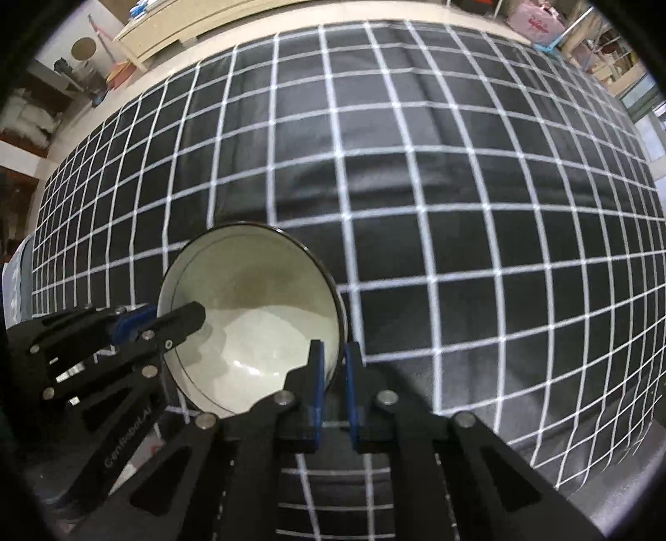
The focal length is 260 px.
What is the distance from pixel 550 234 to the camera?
0.470 ft

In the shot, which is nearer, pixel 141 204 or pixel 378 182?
pixel 378 182

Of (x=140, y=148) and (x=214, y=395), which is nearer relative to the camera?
(x=214, y=395)

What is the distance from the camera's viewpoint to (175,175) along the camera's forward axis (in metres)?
0.183

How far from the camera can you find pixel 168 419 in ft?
0.559

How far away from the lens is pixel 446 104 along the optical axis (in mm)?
157

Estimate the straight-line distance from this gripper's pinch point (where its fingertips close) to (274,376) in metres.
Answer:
0.056

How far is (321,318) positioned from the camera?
149 millimetres

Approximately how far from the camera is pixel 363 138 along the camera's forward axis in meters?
0.164

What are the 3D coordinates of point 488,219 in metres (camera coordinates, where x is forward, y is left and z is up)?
(0.151, -0.106, 0.044)

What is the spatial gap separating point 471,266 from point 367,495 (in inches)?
7.49

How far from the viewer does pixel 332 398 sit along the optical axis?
15.8 centimetres

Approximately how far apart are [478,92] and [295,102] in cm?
16.5

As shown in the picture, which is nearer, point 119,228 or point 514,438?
point 514,438

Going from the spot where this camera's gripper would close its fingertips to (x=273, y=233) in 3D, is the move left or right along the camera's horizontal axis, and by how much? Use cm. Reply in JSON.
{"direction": "left", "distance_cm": 3.3}

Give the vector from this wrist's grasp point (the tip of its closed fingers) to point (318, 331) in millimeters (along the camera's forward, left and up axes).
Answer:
(22, 11, 8)

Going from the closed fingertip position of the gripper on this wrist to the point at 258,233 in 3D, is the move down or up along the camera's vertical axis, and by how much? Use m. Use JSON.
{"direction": "up", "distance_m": 0.064}

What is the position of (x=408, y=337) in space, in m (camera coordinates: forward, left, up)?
(0.154, -0.046, -0.034)

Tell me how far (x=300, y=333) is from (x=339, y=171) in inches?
4.42

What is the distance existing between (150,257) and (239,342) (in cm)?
11.9

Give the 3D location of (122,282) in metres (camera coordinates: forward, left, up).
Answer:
(0.185, 0.208, 0.001)

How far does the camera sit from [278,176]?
0.558 feet

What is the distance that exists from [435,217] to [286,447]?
15.3 cm

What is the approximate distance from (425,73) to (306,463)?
34.1 centimetres

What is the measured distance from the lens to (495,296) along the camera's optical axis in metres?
0.148
